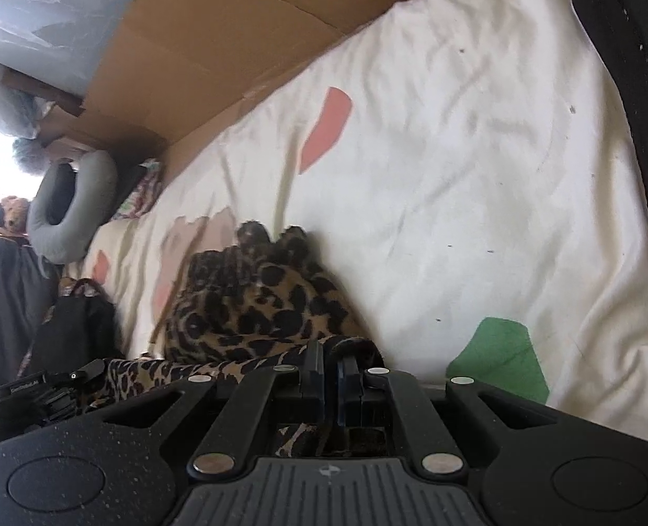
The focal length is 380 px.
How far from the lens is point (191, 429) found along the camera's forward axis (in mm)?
69

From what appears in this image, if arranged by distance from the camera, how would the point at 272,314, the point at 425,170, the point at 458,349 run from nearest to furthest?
the point at 458,349 → the point at 425,170 → the point at 272,314

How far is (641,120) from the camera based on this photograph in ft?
0.389

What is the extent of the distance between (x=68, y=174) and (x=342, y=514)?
0.996m

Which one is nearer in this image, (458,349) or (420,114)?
(458,349)

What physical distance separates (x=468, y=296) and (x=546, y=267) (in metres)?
0.044

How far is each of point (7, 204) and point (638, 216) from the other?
1.212m

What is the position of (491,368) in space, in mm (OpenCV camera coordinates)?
(80, 51, 168)

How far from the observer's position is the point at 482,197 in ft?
0.638

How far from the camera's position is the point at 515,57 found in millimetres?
186

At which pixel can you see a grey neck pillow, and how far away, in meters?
(69,208), 0.698 meters

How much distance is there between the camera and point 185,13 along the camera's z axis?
36.5 centimetres

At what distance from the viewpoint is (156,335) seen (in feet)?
1.577

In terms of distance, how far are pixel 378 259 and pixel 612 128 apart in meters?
0.161

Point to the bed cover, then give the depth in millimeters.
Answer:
(441,140), 225 millimeters

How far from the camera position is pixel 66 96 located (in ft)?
2.104

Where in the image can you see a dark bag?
(75, 323)

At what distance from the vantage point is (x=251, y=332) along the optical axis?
27.6 centimetres

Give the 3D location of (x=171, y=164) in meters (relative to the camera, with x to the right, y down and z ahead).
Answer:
(-0.316, -0.201, 0.734)

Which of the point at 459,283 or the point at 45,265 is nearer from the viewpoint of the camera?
the point at 459,283
